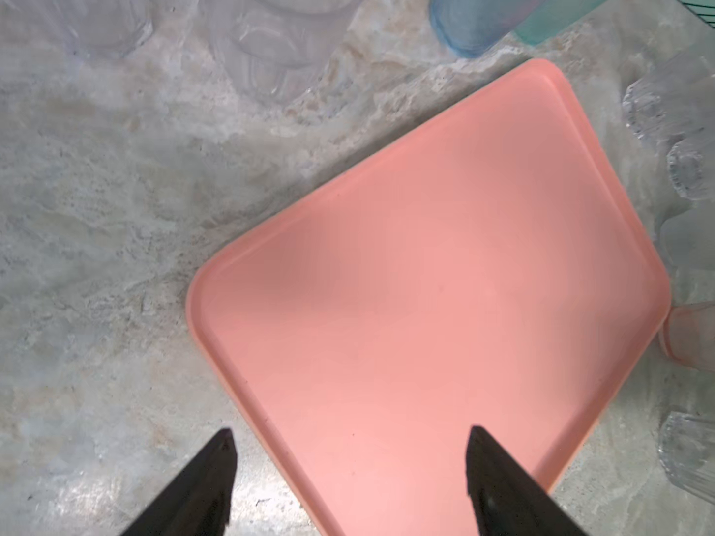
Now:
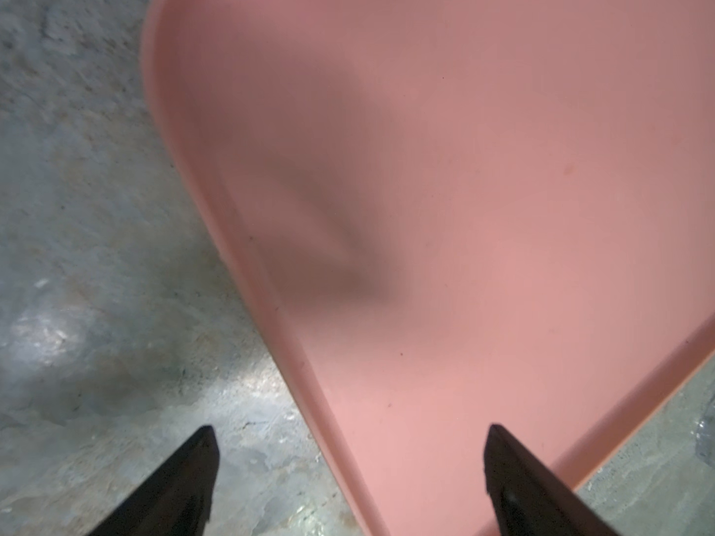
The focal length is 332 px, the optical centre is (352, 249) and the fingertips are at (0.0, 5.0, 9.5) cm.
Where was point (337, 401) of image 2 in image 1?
[314, 475]
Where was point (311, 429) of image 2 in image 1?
[299, 499]
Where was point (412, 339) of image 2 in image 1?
[359, 422]
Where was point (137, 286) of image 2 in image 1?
[188, 422]
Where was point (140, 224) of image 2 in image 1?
[188, 388]
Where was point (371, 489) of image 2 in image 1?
out of view
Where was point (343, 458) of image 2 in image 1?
[324, 515]
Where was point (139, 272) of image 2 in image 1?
[189, 414]
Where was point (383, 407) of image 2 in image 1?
[348, 474]
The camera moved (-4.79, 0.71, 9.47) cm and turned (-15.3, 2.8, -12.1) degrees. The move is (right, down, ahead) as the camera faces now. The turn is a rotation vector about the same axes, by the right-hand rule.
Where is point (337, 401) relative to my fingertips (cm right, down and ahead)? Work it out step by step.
Same point in image 1: (314, 475)
Lens distortion: small
Corrected for the turn = (314, 475) rotated by (15.3, -2.8, 12.1) degrees = (271, 352)
Shift in x = 271 − 337 = -66 px
Pixels from centre = 271 − 352 = -81 px
Depth = (focal length × move right − pixels from centre × move ahead) / shift = (332 × (-4.79) − (-81) × 9.47) / (-66) = (-1590.28 − (-767.07)) / (-66) = -823.21 / (-66) = 12.5 cm
Right of the camera ≈ -0.6 cm
Down from the camera ≈ 5.4 cm
Offset = (right, down, depth) − fingertips = (-0.6, 5.4, 12.5) − (0.0, 5.0, 9.5) = (-0.6, 0.4, 3.0) cm
Between the fingers? no
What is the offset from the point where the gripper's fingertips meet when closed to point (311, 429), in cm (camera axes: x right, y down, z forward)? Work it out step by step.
Same point in image 1: (299, 499)
Lens distortion: small, but non-square pixels can throw off triangulation
Estimated depth ≈ 12.8 cm
Right of the camera ≈ -1.6 cm
Down from the camera ≈ 6.5 cm
Offset = (right, down, depth) − fingertips = (-1.6, 6.5, 12.8) − (0.0, 5.0, 9.5) = (-1.6, 1.5, 3.3) cm
Between the fingers? no
